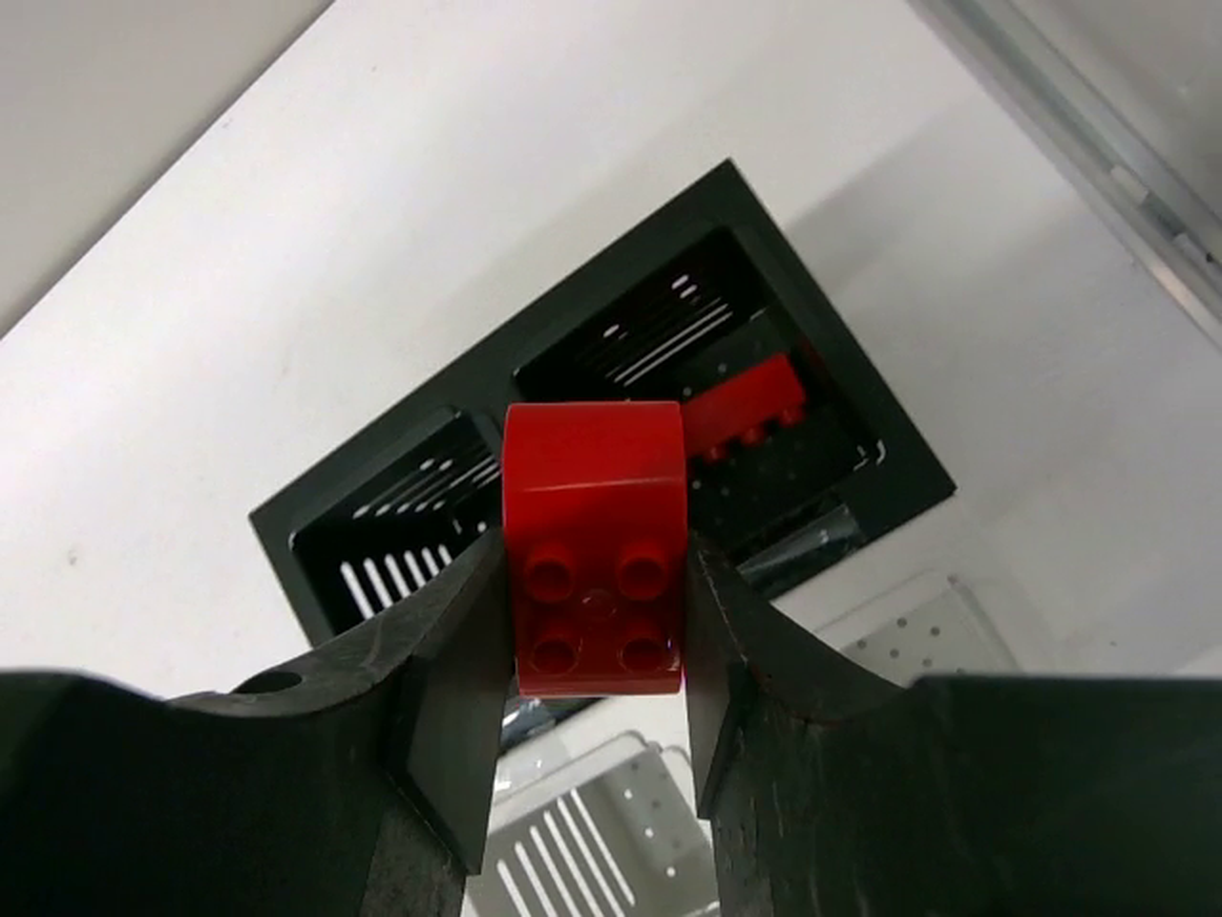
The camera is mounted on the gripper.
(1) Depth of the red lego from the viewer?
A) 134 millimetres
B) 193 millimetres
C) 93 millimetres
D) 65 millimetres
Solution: A)
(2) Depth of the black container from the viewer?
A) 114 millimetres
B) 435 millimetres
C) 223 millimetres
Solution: C)
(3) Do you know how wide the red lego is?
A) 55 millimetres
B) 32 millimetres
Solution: B)
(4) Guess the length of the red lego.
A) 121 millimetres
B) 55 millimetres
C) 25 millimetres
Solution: B)
